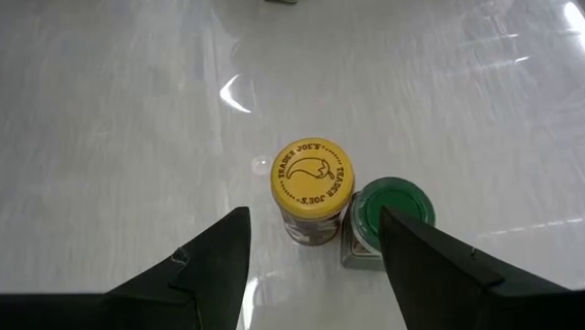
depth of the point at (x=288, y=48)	369 mm
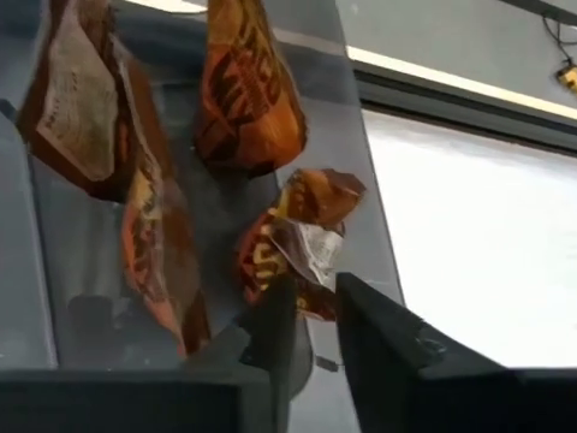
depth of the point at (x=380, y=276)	233 mm
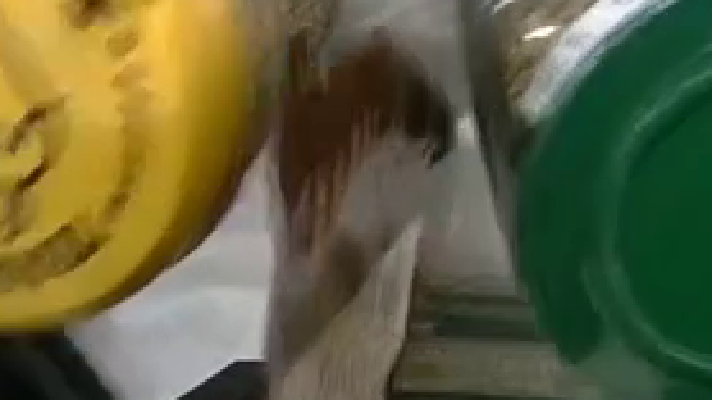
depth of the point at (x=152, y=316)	203 mm
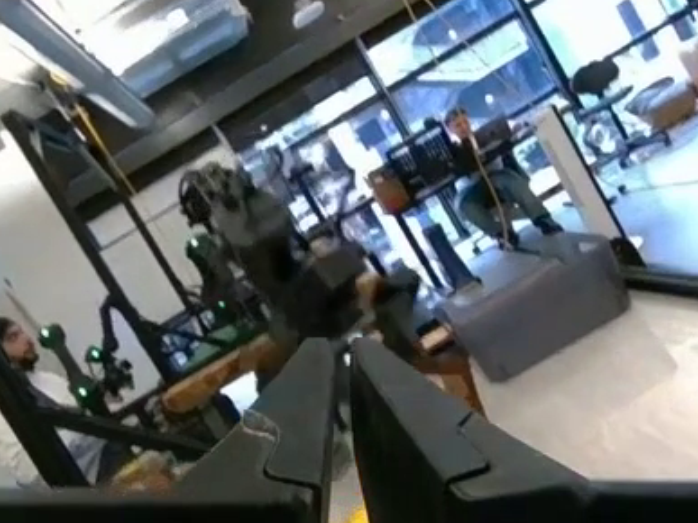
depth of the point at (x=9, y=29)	2878 mm
